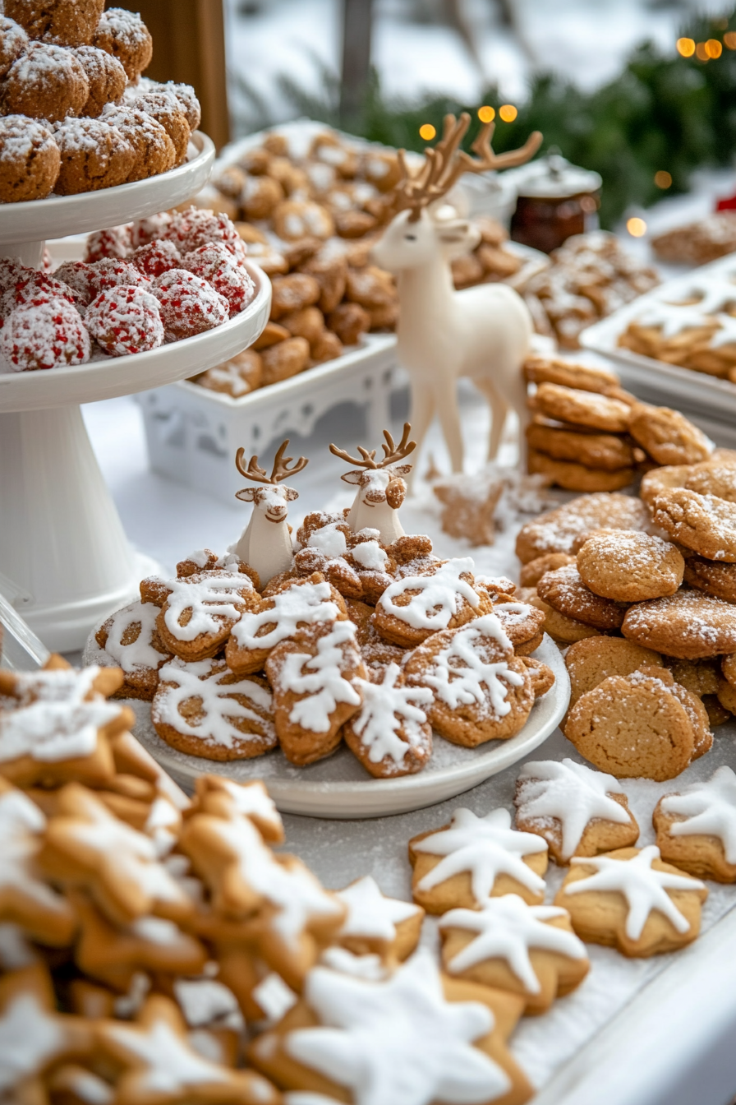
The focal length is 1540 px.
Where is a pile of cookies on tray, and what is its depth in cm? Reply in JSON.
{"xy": [330, 636], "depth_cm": 76.7}
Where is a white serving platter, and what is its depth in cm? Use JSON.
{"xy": [351, 778], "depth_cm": 76.3}
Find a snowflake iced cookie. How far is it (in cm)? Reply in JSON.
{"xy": [516, 950], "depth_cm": 69.5}
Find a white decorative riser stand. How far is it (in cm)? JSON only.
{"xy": [263, 414], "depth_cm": 112.1}
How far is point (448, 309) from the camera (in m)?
1.09
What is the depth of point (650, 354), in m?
1.22
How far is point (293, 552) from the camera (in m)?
0.86
